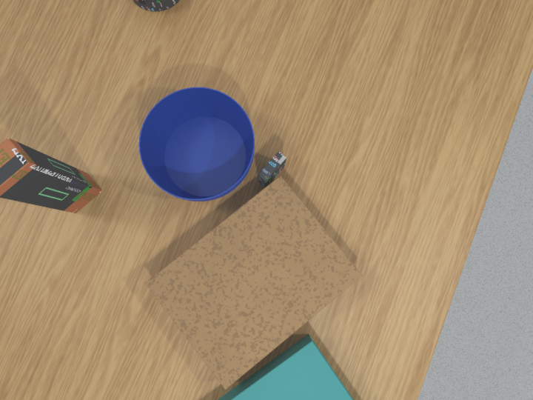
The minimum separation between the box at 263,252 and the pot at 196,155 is 2.2 cm.
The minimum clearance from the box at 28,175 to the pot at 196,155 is 7.8 cm.
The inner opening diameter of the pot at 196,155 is 13.7 cm.
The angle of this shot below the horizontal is 83°.
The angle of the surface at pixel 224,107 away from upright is 10°.
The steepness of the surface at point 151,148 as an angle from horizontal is 80°.
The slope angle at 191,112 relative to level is 73°.
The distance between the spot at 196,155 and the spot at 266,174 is 11.4 cm.
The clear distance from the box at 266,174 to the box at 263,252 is 0.5 cm.
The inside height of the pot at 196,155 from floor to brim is 7.3 cm.
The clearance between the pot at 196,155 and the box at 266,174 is 1.2 cm.
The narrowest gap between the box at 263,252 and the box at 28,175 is 14.0 cm.
